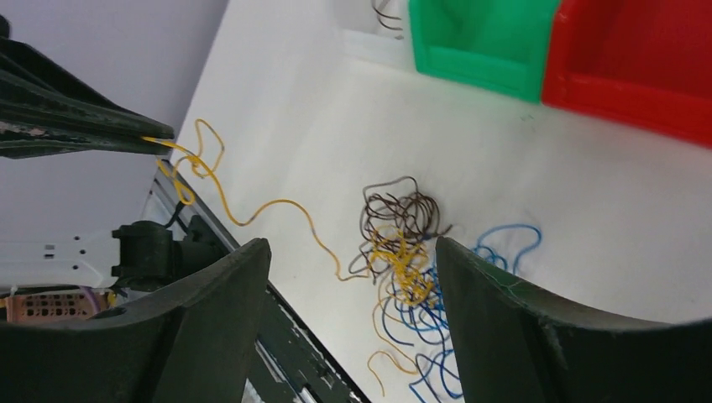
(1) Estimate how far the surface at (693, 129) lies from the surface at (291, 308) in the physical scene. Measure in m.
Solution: 0.411 m.
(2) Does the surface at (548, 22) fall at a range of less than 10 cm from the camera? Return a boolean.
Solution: False
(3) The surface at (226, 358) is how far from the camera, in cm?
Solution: 9.9 cm.
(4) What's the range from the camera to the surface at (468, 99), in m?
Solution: 0.341 m.
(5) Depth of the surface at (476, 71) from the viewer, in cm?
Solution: 29.8 cm.
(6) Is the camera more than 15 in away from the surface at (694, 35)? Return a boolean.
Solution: False
